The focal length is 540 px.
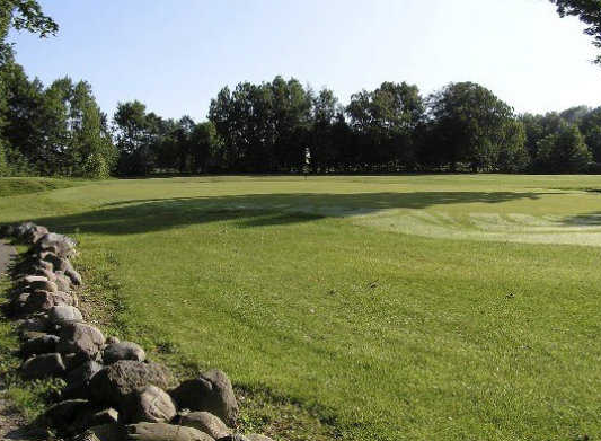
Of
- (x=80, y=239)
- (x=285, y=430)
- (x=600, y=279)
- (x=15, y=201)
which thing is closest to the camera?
(x=285, y=430)

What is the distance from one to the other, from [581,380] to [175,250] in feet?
35.8

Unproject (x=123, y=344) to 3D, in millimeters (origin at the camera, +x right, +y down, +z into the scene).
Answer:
(-2112, 1479, 6512)

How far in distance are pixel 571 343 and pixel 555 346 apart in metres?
0.30

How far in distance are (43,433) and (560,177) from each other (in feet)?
204

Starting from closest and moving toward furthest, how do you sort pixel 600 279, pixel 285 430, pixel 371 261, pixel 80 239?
pixel 285 430
pixel 600 279
pixel 371 261
pixel 80 239

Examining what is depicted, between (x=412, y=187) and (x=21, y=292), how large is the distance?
105 feet

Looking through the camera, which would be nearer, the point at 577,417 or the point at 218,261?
the point at 577,417

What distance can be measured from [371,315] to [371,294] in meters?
1.21

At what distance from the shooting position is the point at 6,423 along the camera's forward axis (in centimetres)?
533

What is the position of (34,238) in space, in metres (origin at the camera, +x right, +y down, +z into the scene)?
(-8.15, 0.55, 16.68)

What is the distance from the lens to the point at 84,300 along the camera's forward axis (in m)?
10.2

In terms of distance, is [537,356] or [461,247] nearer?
[537,356]

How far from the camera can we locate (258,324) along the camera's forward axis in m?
8.47

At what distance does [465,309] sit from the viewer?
9081mm

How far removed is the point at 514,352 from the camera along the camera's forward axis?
7135mm

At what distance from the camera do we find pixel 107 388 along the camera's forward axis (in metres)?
5.37

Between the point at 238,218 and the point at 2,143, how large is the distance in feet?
235

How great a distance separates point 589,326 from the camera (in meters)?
8.13

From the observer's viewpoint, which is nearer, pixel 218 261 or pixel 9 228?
pixel 218 261

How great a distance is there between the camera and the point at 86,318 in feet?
29.7

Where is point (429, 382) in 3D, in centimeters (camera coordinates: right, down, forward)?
(145, 183, 615)

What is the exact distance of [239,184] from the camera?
4405cm
